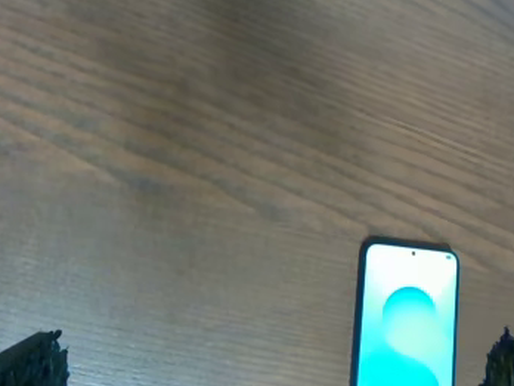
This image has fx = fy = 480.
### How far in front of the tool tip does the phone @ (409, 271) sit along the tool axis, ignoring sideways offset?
20.2 cm

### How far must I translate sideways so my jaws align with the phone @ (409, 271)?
9.0 cm to the right

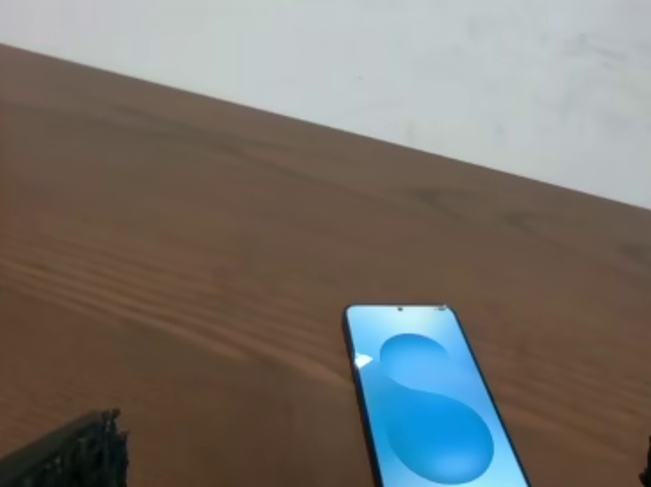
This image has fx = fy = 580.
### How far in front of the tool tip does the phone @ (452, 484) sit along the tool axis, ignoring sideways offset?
12.4 cm

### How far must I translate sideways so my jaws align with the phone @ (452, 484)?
2.9 cm to the right

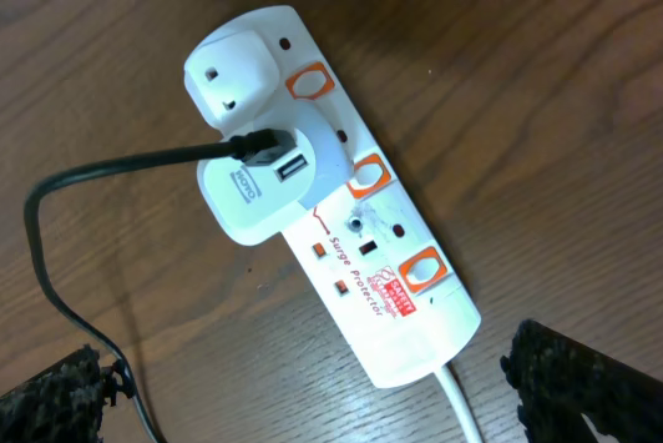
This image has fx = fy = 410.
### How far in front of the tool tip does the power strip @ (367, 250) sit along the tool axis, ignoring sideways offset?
11.2 cm

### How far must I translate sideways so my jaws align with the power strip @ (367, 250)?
3.9 cm to the right

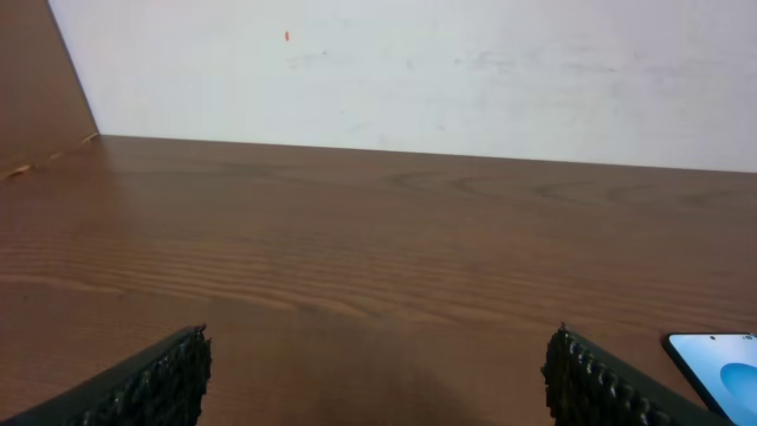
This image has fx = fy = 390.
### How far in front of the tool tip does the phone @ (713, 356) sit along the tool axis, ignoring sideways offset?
13.9 cm

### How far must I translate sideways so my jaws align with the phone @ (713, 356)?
25.0 cm to the right

